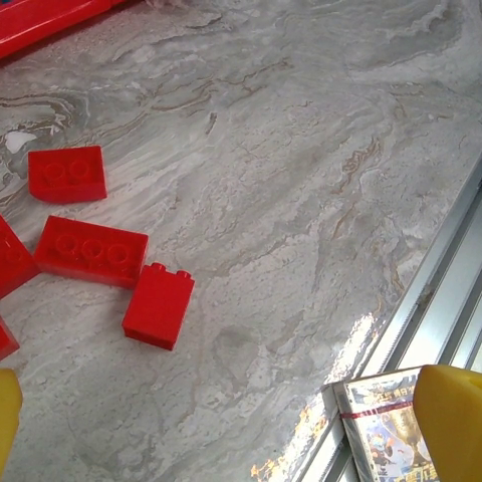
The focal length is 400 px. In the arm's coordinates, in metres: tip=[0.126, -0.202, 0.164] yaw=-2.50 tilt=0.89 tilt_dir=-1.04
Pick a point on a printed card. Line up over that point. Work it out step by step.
Printed card: at (375, 432)
Going straight down, the gripper lands at: (180, 411)
Error right in the image: about 0.112 m
Error up in the image: about -0.011 m
Image right, in the arm's axes = (cos(yaw), sin(yaw)) = (cos(-2.50), sin(-2.50)) = (-0.801, -0.598)
Image up, in the arm's axes = (-sin(yaw), cos(yaw)) = (0.598, -0.801)
Move = error right * image right + error up * image up = 0.112 * (-0.801, -0.598) + (-0.011) * (0.598, -0.801) = (-0.096, -0.058) m
Goal = tip + move = (0.126, -0.202) + (-0.096, -0.058) = (0.030, -0.260) m
Distance to move = sqrt((-0.096)^2 + (-0.058)^2) = 0.112 m
Lined up already (within 0.02 m)? 0.112 >= 0.02, so no
